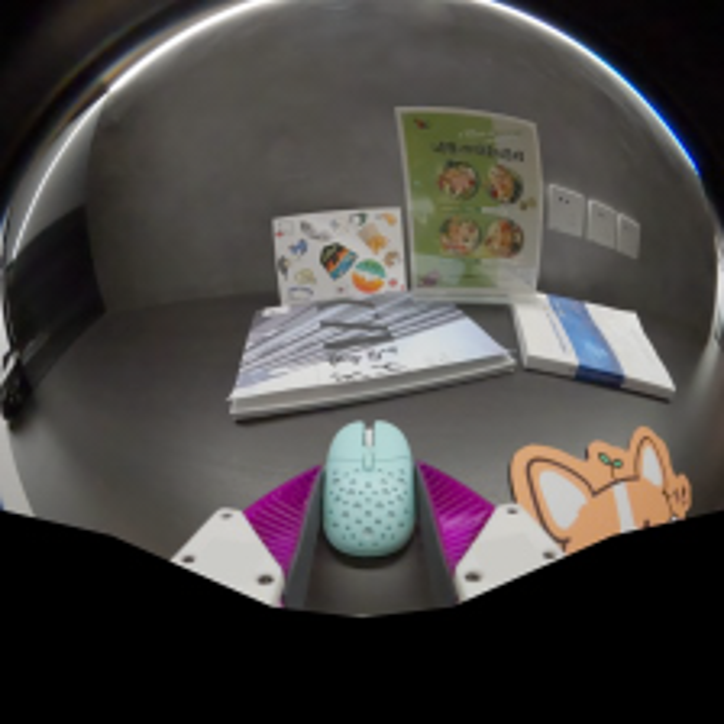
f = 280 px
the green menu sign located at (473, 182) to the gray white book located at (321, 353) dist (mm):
315
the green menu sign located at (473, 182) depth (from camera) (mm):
315
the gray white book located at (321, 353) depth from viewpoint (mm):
314
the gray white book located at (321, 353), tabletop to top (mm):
20
